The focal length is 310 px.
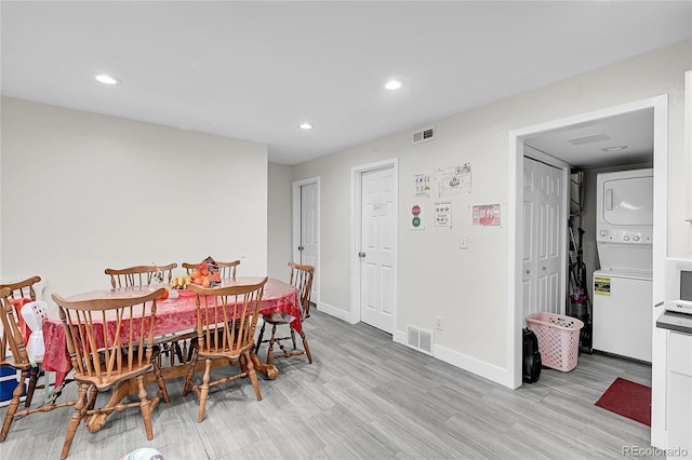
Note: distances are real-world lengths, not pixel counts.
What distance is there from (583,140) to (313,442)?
3461mm

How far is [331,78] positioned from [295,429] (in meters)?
2.52

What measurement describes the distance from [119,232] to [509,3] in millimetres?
3789

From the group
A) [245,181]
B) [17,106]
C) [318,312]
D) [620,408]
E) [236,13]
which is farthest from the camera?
[318,312]

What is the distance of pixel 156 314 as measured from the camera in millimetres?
2111

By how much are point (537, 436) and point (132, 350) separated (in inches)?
105

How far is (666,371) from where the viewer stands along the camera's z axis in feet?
5.74

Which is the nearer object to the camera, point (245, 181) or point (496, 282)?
point (496, 282)

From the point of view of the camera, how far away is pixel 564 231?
3.81 m

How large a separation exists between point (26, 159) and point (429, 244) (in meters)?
3.88

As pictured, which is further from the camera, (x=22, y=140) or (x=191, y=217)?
(x=191, y=217)

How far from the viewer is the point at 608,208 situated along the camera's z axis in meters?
3.50

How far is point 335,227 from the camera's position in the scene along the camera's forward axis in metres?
4.70

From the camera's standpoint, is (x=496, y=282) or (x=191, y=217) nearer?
(x=496, y=282)

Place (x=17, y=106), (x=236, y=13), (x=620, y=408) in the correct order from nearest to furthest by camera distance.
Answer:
(x=236, y=13) → (x=620, y=408) → (x=17, y=106)

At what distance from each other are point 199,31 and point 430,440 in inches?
113

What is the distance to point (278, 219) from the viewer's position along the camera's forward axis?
5488mm

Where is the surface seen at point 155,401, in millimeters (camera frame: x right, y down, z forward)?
(-1296, 1164, 2119)

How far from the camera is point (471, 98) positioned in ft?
8.87

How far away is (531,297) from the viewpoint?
328 centimetres

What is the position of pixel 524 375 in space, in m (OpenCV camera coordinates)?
(1.58, 1.28, 2.75)

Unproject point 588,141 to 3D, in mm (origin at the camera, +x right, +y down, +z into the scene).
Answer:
(2354, -855, 3025)

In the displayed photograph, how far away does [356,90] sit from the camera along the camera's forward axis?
2.57 metres
